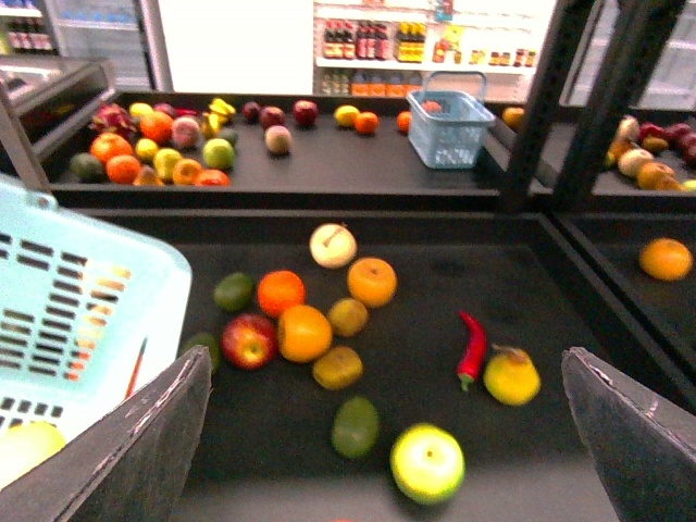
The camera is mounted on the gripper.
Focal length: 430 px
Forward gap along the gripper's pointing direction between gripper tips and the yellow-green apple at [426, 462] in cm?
23.6 centimetres
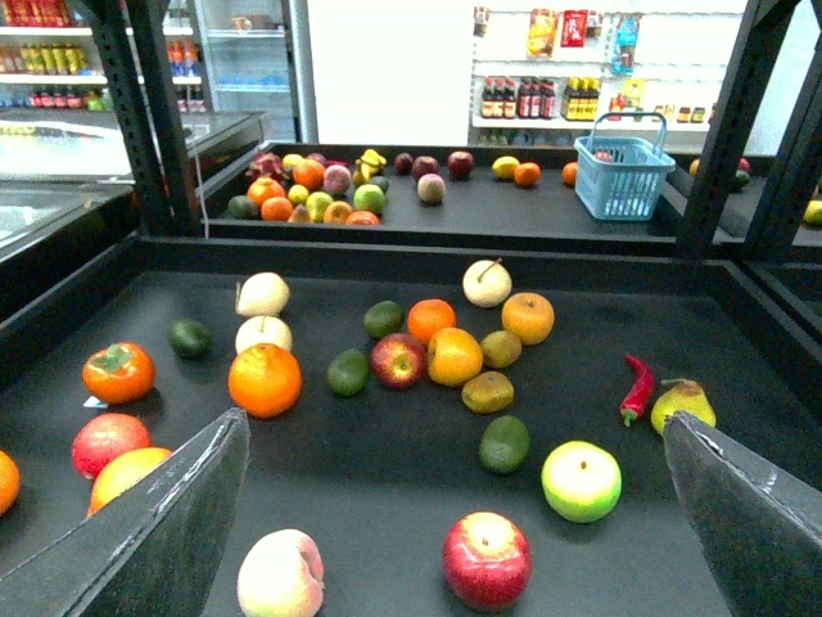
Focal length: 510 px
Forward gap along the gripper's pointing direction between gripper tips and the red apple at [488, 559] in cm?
20.5 centimetres
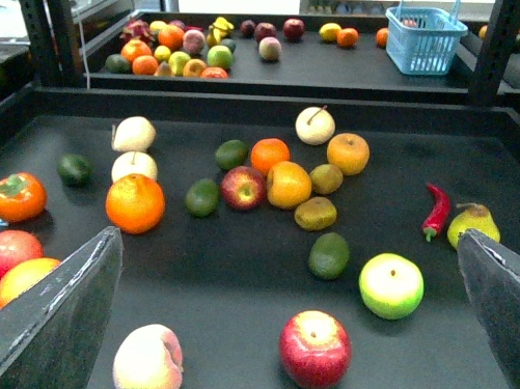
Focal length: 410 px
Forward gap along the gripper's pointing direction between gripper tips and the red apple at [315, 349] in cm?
20.5 centimetres
